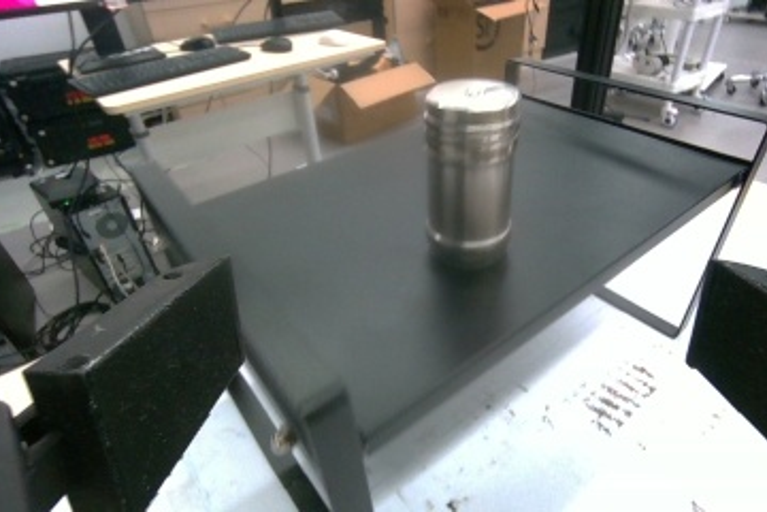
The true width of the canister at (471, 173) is 3.6 cm.
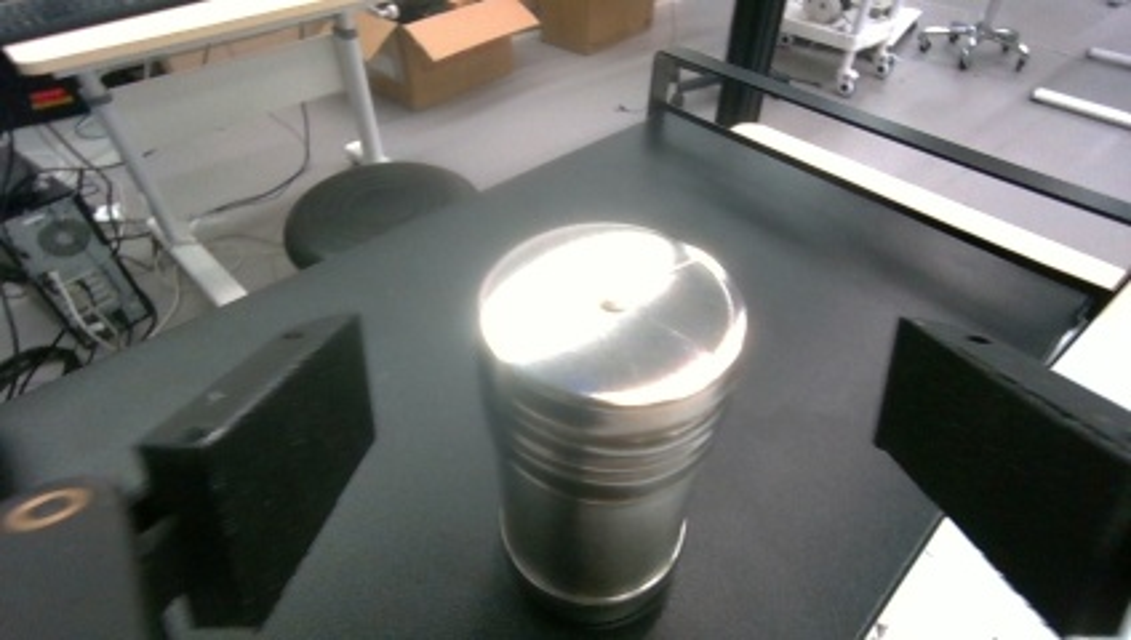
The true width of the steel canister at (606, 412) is 3.2 cm.
